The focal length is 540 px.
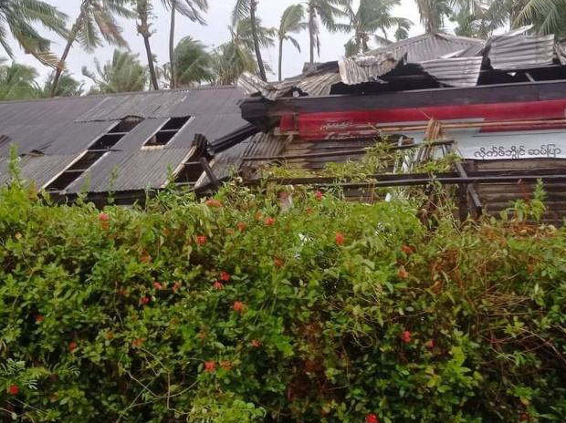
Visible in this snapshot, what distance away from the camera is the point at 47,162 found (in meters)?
9.43

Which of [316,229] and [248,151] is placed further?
[248,151]

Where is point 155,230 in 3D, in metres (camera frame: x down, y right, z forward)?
(0.11, -0.76, 3.15)

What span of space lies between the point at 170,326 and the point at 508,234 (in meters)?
1.99

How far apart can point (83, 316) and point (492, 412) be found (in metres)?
2.30

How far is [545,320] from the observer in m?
2.79

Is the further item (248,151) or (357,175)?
(248,151)

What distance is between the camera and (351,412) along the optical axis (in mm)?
2930

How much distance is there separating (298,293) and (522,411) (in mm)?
1310

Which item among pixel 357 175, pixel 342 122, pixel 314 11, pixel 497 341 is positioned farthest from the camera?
pixel 314 11

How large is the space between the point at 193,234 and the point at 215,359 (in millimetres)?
728

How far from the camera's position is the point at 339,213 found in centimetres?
332

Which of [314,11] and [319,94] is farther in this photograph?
[314,11]

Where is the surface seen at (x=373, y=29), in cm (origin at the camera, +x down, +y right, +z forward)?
(-916, 455, 2710)

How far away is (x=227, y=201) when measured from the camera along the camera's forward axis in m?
3.48

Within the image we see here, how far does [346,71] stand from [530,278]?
5.26m

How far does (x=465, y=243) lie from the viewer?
119 inches

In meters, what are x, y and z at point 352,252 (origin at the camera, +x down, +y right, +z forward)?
(0.23, 0.39, 2.99)

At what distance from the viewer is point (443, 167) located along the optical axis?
493cm

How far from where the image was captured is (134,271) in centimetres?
302

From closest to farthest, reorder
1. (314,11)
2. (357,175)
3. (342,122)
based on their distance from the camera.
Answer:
(357,175)
(342,122)
(314,11)

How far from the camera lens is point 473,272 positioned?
2.96 m

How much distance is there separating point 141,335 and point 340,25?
26152 millimetres
